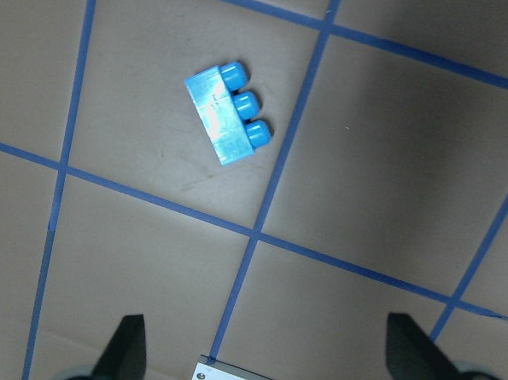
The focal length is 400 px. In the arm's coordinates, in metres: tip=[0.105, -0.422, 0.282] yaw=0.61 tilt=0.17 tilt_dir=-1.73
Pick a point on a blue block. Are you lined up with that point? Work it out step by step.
Blue block: pixel (226, 112)
Spot straight below the gripper: (279, 169)
Error right in the image ≈ -0.053 m
Error up in the image ≈ 0.066 m
Image right, in the arm's axes = (cos(yaw), sin(yaw)) = (cos(0.61), sin(0.61)) = (0.820, 0.573)
Image up, in the arm's axes = (-sin(yaw), cos(yaw)) = (-0.573, 0.820)
Move = error right × image right + error up × image up = -0.053 × (0.820, 0.573) + 0.066 × (-0.573, 0.820) = (-0.081, 0.024) m
New position = tip + move = (0.105, -0.422) + (-0.081, 0.024) = (0.024, -0.398) m
Distance to move = √((-0.081)² + 0.024²) = 0.084 m
Lined up (within 0.02 m)? 0.084 ≥ 0.02, so no
